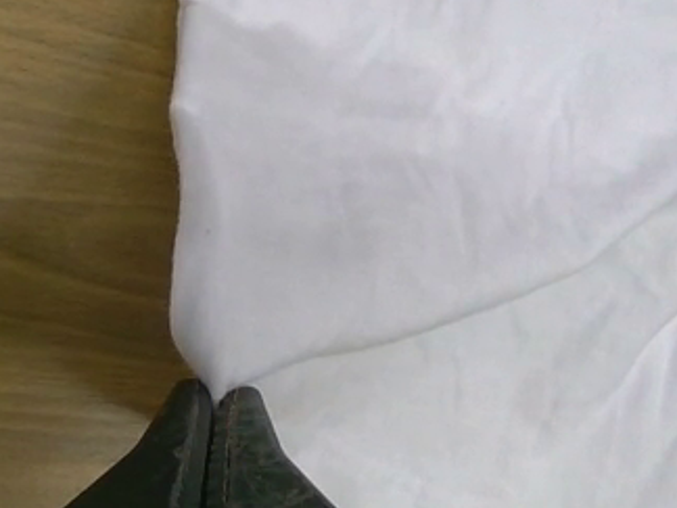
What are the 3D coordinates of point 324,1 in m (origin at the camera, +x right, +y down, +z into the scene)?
(-0.004, -0.069, 0.229)

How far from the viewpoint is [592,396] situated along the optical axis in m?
0.289

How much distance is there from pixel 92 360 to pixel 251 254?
5.3cm

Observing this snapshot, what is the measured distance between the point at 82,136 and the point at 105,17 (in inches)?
1.27

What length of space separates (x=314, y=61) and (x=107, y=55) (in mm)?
56

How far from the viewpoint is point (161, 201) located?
0.742ft

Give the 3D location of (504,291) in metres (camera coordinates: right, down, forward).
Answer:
(0.051, 0.012, 0.261)

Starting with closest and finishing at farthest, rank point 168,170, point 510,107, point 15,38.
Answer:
point 15,38 → point 168,170 → point 510,107

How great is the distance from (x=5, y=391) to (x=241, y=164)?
88 millimetres

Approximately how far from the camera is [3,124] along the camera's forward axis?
0.205 m

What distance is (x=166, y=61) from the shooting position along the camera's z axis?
0.738ft

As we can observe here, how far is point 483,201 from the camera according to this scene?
0.252 m

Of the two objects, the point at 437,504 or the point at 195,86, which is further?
the point at 437,504

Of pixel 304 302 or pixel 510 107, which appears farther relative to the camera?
pixel 510 107

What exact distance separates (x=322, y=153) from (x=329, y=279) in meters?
0.035

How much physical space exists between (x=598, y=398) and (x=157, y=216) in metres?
0.166

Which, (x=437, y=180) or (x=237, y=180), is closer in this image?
(x=237, y=180)

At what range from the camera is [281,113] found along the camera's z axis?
226mm

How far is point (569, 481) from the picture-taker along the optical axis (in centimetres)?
28.6

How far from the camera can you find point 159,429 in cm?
11.2

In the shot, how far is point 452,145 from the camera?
247mm

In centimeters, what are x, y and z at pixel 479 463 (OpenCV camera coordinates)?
(4.6, 6.8, 26.8)

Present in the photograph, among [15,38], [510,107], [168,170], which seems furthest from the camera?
[510,107]
